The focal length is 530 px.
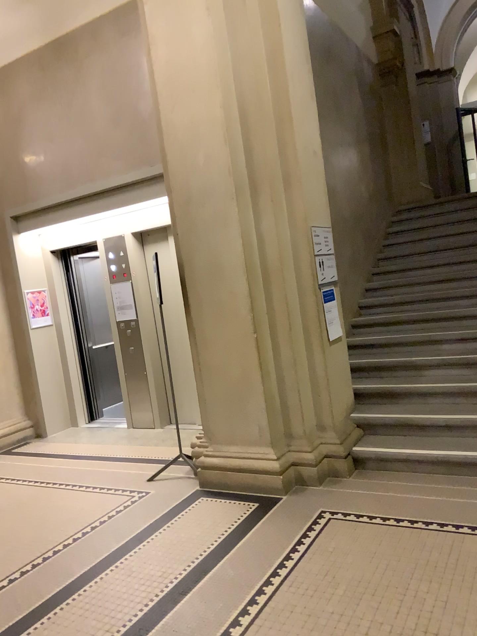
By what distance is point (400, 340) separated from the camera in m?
4.80

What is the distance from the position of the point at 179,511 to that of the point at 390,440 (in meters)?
1.64

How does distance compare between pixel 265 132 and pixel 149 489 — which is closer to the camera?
pixel 265 132

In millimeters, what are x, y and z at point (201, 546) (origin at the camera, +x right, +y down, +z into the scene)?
(-209, 1365, 3061)

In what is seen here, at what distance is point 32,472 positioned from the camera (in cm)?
486

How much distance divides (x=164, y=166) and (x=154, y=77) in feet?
2.08

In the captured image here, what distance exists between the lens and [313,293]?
385cm

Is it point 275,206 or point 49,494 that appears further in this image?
point 49,494

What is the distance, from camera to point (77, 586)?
9.23 ft

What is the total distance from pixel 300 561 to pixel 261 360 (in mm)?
1431

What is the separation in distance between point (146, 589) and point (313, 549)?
35.3 inches

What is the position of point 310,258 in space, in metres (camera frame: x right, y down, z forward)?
(0.53, -0.38, 3.85)

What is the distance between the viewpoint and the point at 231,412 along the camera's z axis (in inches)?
153

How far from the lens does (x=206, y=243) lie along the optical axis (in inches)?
150

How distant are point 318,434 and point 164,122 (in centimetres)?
257

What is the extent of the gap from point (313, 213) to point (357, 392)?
5.46 ft

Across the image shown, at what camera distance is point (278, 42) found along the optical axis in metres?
3.74

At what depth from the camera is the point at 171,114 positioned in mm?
3832

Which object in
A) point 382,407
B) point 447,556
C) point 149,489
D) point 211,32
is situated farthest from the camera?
point 382,407

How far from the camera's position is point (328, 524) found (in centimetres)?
310

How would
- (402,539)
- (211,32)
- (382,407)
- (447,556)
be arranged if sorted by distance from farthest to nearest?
1. (382,407)
2. (211,32)
3. (402,539)
4. (447,556)

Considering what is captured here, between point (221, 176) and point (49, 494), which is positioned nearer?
point (221, 176)

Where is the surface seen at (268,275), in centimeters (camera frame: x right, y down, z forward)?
(22, -25, 379)
